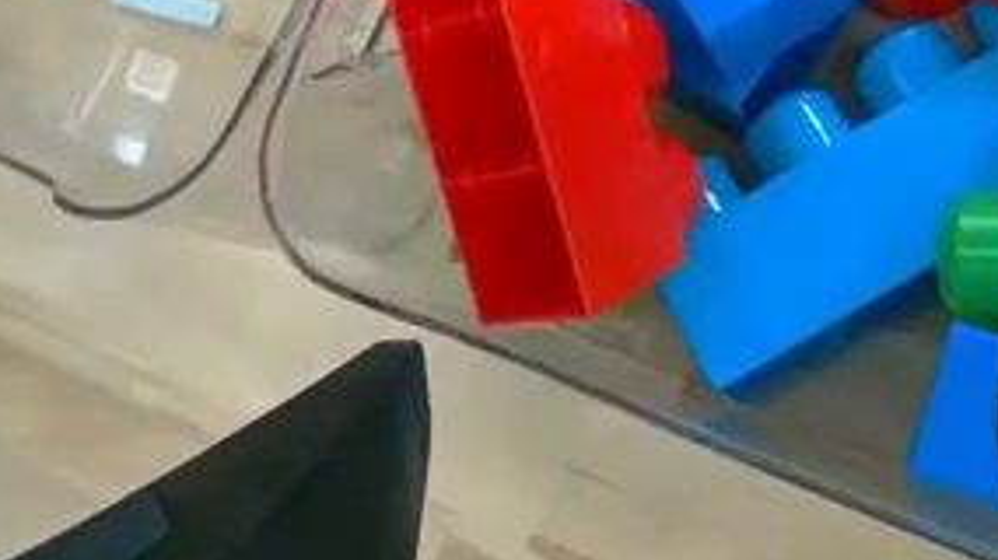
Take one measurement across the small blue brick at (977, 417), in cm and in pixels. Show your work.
Actual span ≈ 3.0 cm
Endpoints: (959, 491), (997, 338)
Apparent span = sqrt((997 - 959)^2 + (491 - 338)^2) = 158 px
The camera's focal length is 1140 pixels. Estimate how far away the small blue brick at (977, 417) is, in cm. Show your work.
Depth = focal length * actual span / apparent span = 1140 * 3.0 / 158 = 21.6 cm
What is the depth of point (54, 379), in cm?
35.7
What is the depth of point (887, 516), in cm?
28.3
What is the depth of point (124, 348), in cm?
35.3
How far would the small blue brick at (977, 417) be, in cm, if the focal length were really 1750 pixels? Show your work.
Depth = focal length * actual span / apparent span = 1750 * 3.0 / 158 = 33.2 cm
